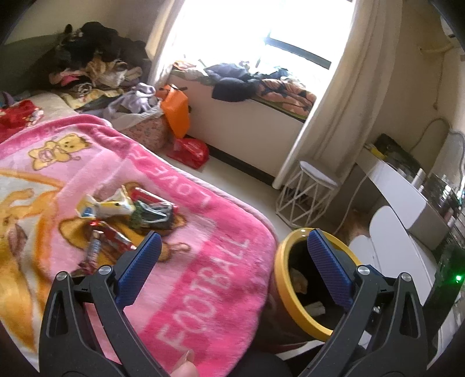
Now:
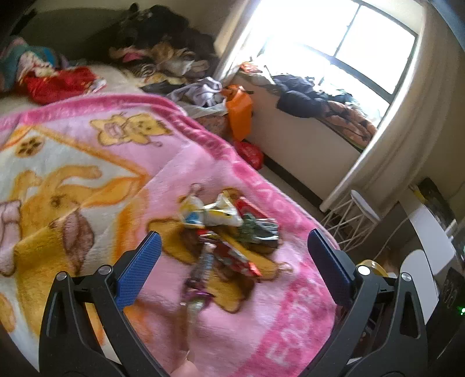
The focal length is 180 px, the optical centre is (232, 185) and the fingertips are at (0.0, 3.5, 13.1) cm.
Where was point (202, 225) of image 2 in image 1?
[94, 216]
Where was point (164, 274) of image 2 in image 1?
[67, 259]
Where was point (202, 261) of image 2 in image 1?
[90, 245]
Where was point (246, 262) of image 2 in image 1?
[128, 244]
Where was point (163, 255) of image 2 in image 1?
[68, 245]
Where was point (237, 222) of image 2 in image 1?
[127, 210]
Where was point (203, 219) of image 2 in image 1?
[97, 212]
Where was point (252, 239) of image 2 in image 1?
[142, 224]
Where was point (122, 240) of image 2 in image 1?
[40, 237]
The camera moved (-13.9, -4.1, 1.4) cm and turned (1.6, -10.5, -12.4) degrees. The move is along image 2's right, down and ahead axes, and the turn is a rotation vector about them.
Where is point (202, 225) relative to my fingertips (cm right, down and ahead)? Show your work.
Same point in image 1: (94, 216)
Lens distortion: too large to triangulate
Estimated depth ≈ 23.7 cm
Right of the camera ≈ -4.1 cm
Down from the camera ≈ 5.5 cm
From the fingertips = (right, down, depth) - fingertips = (-4.1, 5.5, 23.7) - (0.0, 3.5, 13.1) = (-4.1, 2.0, 10.6) cm
Would the fingertips close on that exact spot? no
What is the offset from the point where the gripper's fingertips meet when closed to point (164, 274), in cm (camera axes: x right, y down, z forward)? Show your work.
Same point in image 1: (67, 259)
Lens distortion: too large to triangulate
Estimated depth ≈ 17.6 cm
Right of the camera ≈ -7.8 cm
Down from the camera ≈ 10.3 cm
From the fingertips = (right, down, depth) - fingertips = (-7.8, 10.3, 17.6) - (0.0, 3.5, 13.1) = (-7.8, 6.8, 4.5) cm
Would the fingertips close on that exact spot? no
